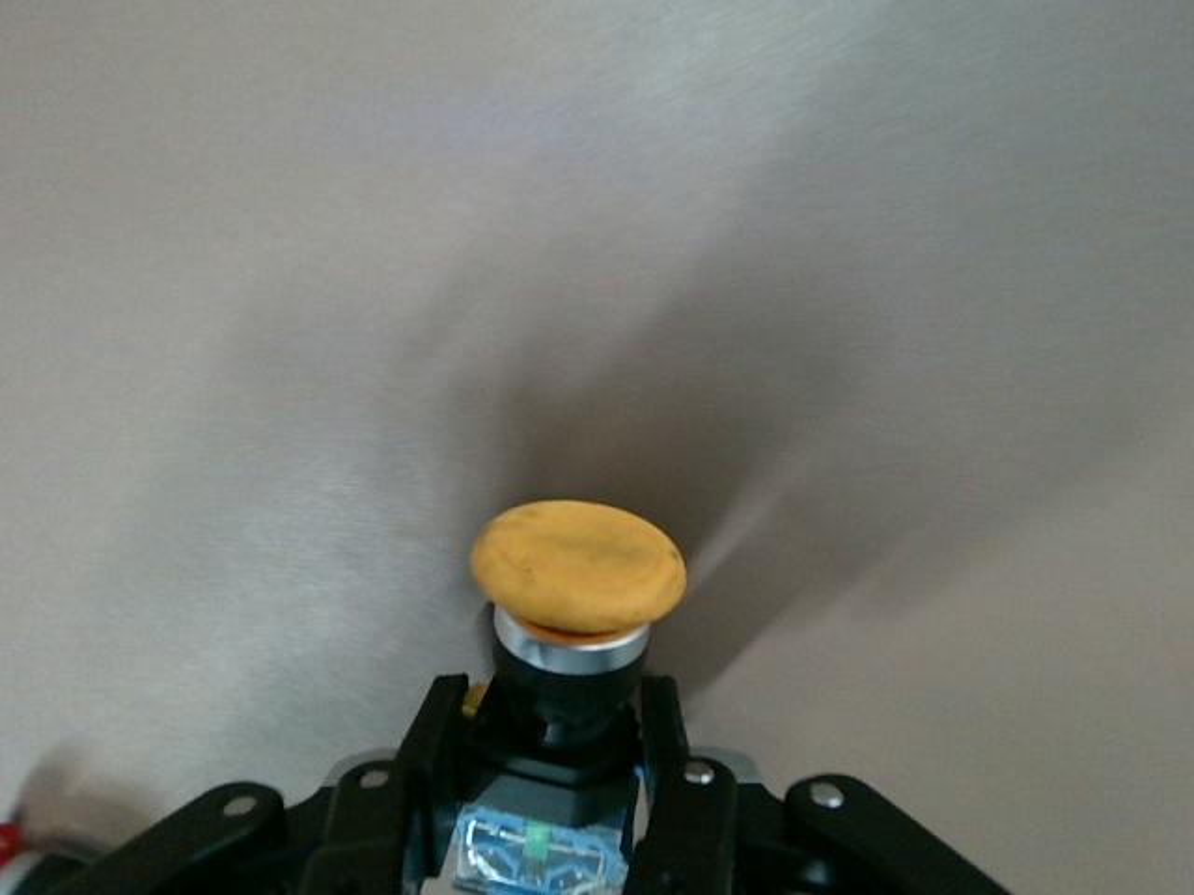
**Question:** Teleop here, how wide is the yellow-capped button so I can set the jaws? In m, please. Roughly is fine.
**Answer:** 0.04 m

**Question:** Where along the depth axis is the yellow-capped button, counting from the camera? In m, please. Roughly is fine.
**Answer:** 0.12 m

